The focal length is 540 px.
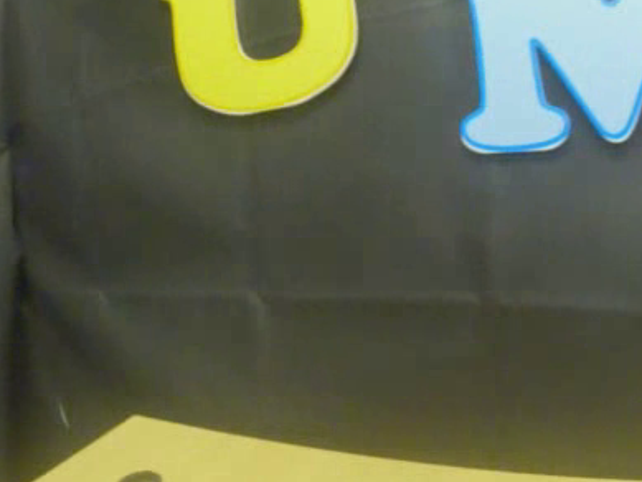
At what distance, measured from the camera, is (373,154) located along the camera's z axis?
24.36 inches

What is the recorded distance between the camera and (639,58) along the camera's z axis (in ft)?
1.441

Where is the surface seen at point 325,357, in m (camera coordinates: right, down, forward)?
(0.006, 0.171, 0.674)

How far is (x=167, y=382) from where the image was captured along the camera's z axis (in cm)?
81.5

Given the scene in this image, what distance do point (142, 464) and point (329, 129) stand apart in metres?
0.525

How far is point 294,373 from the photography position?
2.297ft

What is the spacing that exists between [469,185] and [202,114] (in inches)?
15.39

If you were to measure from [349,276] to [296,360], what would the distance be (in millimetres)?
158

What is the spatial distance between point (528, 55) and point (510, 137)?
0.109m

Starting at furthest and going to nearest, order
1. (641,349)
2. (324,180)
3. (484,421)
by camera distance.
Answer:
(324,180)
(484,421)
(641,349)

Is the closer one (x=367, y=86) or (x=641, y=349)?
(x=641, y=349)

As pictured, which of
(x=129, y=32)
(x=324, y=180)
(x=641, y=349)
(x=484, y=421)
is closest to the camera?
(x=641, y=349)

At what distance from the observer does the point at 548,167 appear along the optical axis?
1.682 ft

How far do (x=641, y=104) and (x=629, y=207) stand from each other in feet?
0.399

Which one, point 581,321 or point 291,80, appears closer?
point 581,321

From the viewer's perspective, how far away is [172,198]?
767 millimetres

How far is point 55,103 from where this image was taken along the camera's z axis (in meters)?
0.865

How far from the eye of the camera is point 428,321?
23.58 inches

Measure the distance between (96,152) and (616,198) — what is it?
76.0 cm

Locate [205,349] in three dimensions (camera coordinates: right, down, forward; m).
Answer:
(-0.176, 0.181, 0.771)

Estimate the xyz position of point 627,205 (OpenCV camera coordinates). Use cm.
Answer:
(30.3, -5.4, 46.7)

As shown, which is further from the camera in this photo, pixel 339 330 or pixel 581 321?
pixel 339 330

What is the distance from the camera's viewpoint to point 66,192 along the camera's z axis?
868 mm
